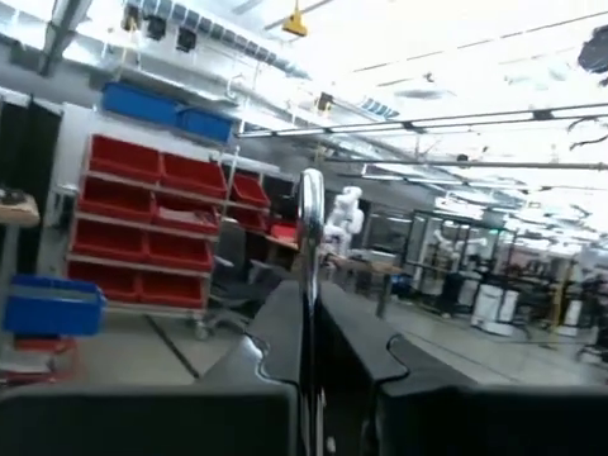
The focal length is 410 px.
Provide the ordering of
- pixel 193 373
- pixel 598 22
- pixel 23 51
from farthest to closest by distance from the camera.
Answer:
pixel 23 51 > pixel 598 22 > pixel 193 373

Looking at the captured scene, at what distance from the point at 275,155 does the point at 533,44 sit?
9.705 ft

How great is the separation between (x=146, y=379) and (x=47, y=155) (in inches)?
83.54

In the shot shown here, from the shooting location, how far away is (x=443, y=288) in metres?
5.19

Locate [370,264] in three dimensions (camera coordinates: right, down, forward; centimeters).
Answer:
(53.5, 29.7, 342.7)

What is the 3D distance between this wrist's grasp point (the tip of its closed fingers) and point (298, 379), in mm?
49

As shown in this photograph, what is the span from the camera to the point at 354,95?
4838 mm

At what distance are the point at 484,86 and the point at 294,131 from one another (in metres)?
2.12

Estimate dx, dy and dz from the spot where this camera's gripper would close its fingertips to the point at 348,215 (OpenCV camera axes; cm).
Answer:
(34.0, -11.2, 313.7)

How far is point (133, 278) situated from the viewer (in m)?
3.14

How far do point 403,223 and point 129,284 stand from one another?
3.42 metres

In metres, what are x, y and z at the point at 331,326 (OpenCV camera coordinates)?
(0.005, 0.020, 0.082)

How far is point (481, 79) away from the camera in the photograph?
165.06 inches

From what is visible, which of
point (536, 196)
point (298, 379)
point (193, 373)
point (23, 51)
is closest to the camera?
point (298, 379)

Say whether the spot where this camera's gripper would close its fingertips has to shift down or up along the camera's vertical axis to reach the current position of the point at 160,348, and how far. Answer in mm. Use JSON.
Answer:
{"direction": "down", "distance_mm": 913}

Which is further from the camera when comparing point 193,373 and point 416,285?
point 416,285

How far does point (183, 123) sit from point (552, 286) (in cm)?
437.2

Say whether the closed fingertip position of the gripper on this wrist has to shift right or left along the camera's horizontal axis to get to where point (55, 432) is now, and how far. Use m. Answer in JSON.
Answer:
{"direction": "left", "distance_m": 0.022}

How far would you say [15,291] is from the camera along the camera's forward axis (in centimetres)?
203.8

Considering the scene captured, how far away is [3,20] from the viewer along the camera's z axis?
12.538 ft

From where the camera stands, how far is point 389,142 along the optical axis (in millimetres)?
5268

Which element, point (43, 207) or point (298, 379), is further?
point (43, 207)

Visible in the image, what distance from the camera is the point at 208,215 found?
3408 millimetres

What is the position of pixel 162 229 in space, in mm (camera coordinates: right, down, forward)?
(-1123, 15, 3150)

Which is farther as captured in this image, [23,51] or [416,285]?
[416,285]

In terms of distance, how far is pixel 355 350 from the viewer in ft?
0.23

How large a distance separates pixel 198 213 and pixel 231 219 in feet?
1.32
